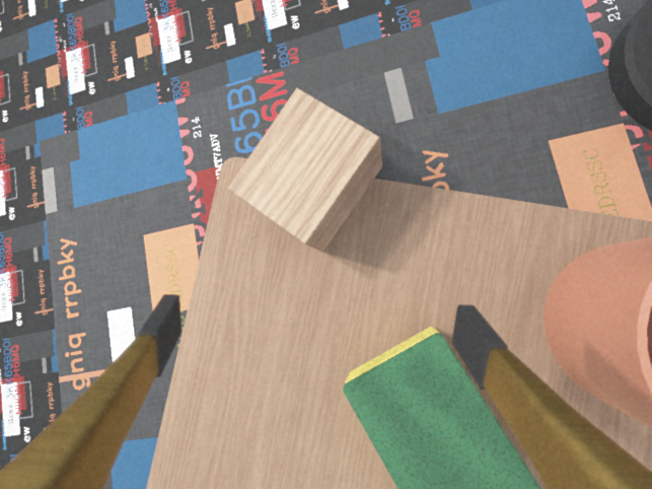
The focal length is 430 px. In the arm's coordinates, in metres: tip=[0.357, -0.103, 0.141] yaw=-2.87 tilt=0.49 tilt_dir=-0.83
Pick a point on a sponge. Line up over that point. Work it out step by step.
Sponge: at (436, 427)
Where the gripper would land: (350, 303)
Error right in the picture: about 0.047 m
Error up in the picture: about -0.058 m
Picture right, in the arm's axes = (cos(yaw), sin(yaw)) = (cos(-2.87), sin(-2.87)) = (-0.963, -0.268)
Picture up, in the arm's axes = (-sin(yaw), cos(yaw)) = (0.268, -0.963)
Move = error right * picture right + error up * picture up = 0.047 * (-0.963, -0.268) + (-0.058) * (0.268, -0.963) = (-0.061, 0.043) m
Goal = tip + move = (0.357, -0.103) + (-0.061, 0.043) = (0.296, -0.060) m
Length of the move = sqrt((-0.061)^2 + 0.043^2) = 0.075 m
Lined up to begin with (within 0.02 m)? 0.075 >= 0.02, so no
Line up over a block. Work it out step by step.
Block: at (309, 169)
Where the gripper would land: (350, 303)
Error right in the picture: about -0.018 m
Error up in the picture: about 0.071 m
Picture right, in the arm's axes = (cos(yaw), sin(yaw)) = (cos(-2.87), sin(-2.87)) = (-0.963, -0.268)
Picture up, in the arm's axes = (-sin(yaw), cos(yaw)) = (0.268, -0.963)
Move = error right * picture right + error up * picture up = -0.018 * (-0.963, -0.268) + 0.071 * (0.268, -0.963) = (0.036, -0.064) m
Goal = tip + move = (0.357, -0.103) + (0.036, -0.064) = (0.393, -0.167) m
Length of the move = sqrt(0.036^2 + (-0.064)^2) = 0.073 m
Lined up to begin with (within 0.02 m)? 0.073 >= 0.02, so no
